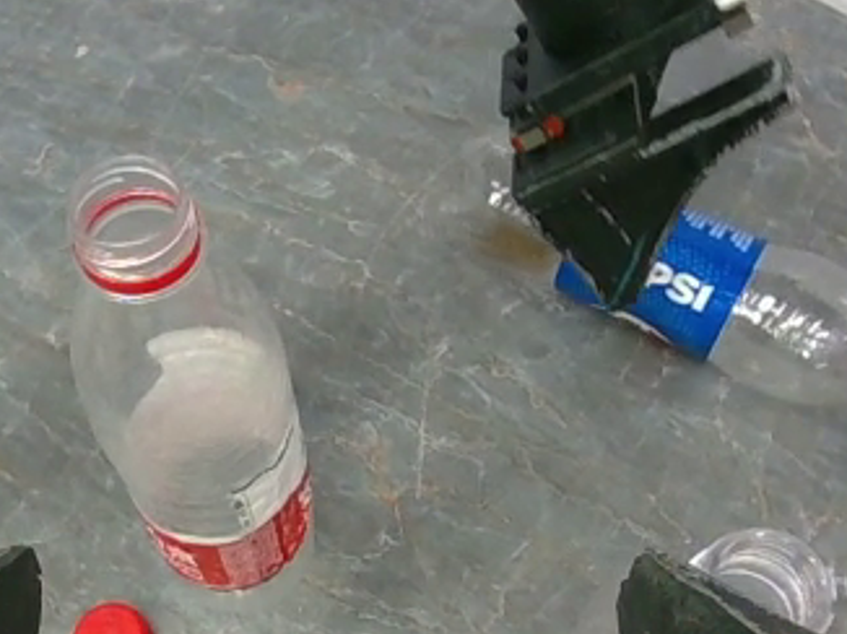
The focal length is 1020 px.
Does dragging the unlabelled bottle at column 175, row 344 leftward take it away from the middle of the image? yes
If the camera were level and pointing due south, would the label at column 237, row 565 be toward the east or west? east
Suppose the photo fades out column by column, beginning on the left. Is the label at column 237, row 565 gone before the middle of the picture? yes
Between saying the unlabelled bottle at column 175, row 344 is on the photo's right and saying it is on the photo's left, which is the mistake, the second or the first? the first
